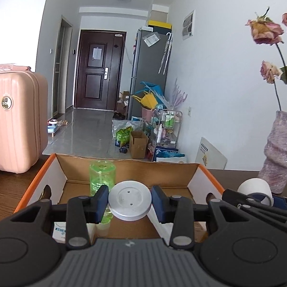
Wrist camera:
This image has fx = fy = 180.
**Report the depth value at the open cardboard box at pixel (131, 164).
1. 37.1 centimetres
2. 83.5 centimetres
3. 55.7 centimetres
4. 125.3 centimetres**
1

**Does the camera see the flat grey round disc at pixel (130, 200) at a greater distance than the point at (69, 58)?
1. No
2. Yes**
1

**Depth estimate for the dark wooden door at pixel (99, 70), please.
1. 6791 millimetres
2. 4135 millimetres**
2

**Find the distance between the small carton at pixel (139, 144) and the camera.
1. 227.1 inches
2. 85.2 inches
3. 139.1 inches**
2

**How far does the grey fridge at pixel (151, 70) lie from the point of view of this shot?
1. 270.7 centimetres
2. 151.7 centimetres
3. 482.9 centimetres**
1

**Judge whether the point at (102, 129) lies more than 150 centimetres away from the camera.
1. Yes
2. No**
1

